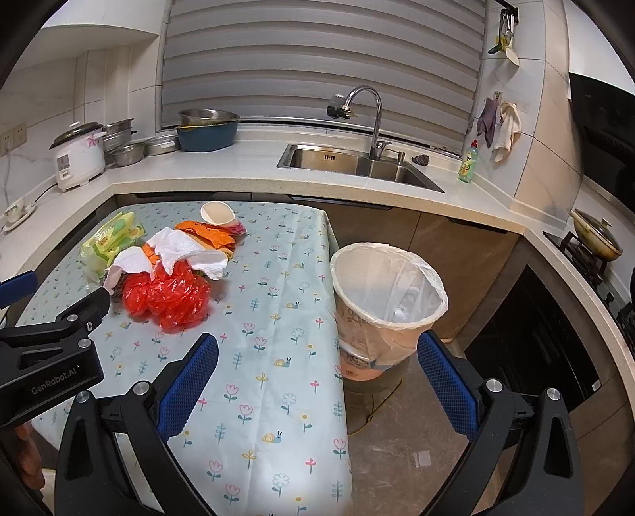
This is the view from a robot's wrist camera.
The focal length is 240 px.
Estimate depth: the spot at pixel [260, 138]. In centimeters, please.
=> Around 104.2 cm.
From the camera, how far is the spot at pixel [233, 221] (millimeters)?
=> Around 428 mm.
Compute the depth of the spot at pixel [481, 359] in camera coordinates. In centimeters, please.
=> Around 93.7 cm.
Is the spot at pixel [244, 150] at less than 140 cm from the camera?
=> Yep.
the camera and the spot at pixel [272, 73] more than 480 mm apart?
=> Yep.
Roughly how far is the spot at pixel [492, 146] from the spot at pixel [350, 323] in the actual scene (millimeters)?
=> Around 1128 mm.
